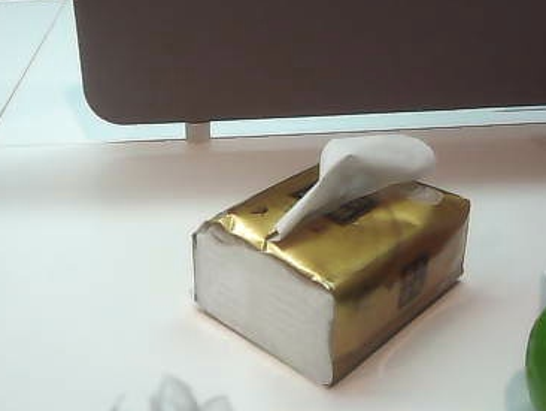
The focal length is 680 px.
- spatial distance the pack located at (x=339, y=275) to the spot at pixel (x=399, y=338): 7.6 centimeters
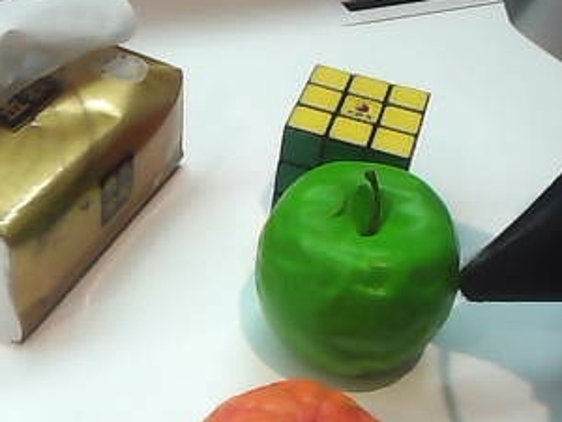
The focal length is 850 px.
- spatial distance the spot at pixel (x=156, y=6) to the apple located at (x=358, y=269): 31.3 centimeters
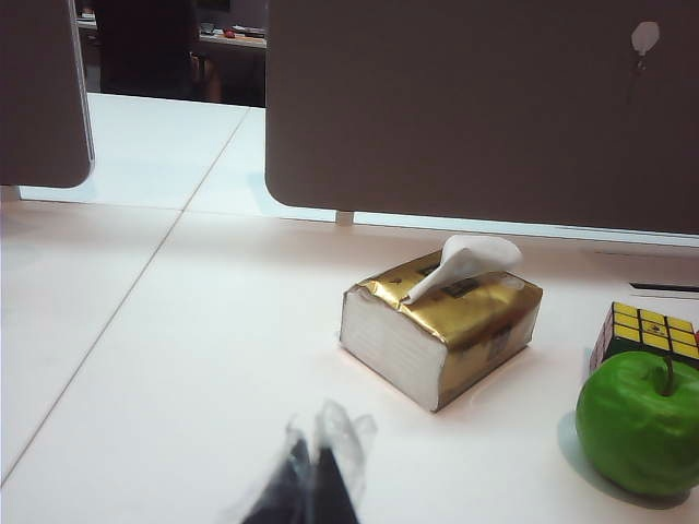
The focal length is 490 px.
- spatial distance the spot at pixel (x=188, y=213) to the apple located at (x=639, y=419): 52.5 centimeters
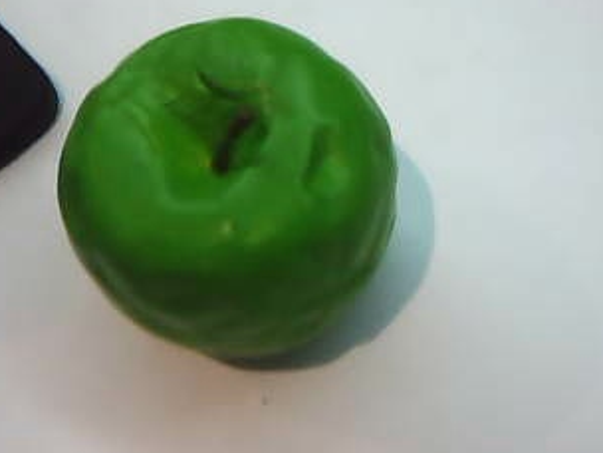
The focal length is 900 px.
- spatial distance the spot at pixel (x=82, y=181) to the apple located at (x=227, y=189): 3.3 centimeters
